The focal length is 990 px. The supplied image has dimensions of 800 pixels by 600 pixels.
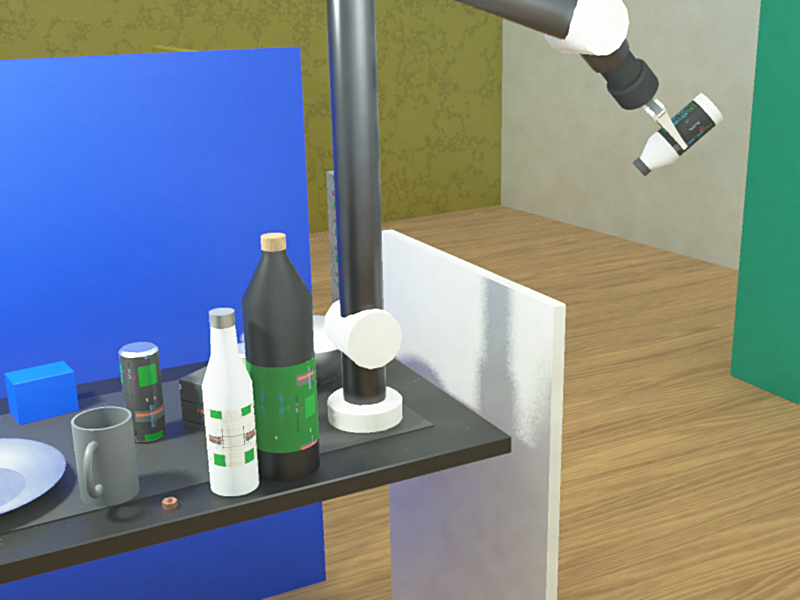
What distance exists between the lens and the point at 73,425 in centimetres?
119.9

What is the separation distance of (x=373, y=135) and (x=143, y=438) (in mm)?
524

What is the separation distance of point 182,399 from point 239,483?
0.795 feet

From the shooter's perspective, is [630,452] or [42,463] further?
[630,452]

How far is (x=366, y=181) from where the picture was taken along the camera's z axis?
1316 mm

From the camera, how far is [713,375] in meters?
3.370

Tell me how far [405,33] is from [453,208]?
1072 millimetres

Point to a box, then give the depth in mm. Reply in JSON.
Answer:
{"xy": [41, 392], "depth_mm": 1460}

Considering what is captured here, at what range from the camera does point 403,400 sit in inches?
59.79

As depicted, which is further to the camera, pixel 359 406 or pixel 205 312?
pixel 205 312

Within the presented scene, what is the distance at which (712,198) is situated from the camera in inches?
183.94

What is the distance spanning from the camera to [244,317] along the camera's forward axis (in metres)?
1.227

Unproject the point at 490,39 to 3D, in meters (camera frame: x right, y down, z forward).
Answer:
(0.528, -1.519, 5.796)

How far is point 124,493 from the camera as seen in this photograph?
122.2 cm

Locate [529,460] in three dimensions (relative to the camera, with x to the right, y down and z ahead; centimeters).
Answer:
(19.2, 23.7, 147.0)

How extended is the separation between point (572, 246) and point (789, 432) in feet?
7.505

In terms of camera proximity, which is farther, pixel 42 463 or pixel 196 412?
pixel 196 412

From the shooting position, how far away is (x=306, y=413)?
125.6 centimetres
